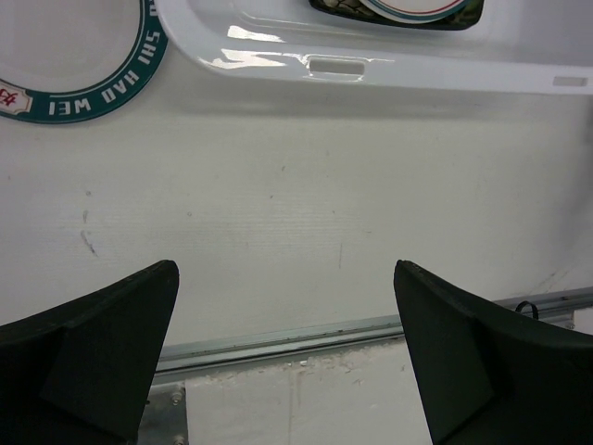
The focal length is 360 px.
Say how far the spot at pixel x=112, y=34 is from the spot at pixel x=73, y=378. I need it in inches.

12.3 in

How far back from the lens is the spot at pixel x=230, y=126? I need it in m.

0.354 m

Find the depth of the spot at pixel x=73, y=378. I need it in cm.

8.1 cm

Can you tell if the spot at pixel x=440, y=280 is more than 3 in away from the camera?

yes

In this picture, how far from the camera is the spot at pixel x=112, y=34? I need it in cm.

30.0 cm

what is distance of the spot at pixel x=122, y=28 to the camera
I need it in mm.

301 mm

